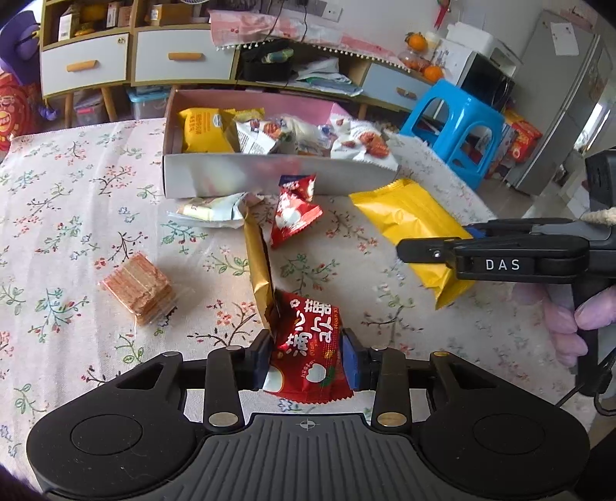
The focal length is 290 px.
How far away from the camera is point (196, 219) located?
0.205 metres

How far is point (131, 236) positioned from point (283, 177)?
148mm

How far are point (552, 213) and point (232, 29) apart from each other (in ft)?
8.889

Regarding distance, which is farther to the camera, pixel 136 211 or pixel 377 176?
pixel 377 176

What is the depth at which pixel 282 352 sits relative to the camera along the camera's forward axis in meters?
0.130

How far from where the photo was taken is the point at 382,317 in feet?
0.711

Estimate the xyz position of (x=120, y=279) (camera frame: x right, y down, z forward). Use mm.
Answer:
(-124, 9, 159)

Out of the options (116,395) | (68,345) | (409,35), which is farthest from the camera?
(409,35)

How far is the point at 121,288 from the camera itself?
0.156m

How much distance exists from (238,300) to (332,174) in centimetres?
15.9

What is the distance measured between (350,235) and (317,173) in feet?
0.227

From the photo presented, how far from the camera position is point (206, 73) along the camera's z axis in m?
0.820

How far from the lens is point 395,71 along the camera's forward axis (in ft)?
3.309

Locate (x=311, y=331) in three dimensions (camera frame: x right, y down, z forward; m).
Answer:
(0.001, 0.032, 0.138)

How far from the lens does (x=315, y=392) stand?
0.408ft

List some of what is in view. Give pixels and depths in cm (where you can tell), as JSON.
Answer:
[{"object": "open box", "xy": [269, 179], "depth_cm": 25.9}, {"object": "flowered tablecloth", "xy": [69, 200], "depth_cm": 20.7}, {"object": "red packet", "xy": [308, 347], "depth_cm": 13.3}, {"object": "wafer pack", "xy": [137, 289], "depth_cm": 15.9}, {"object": "long gold packet", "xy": [258, 265]}]

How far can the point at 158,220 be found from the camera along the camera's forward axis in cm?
22.5

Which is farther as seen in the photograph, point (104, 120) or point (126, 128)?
point (104, 120)
